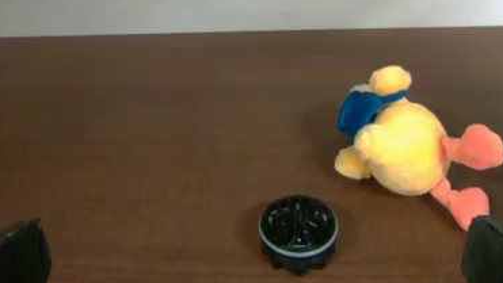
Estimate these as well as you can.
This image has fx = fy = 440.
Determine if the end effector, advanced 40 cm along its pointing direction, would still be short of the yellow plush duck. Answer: nope
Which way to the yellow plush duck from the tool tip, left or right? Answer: right
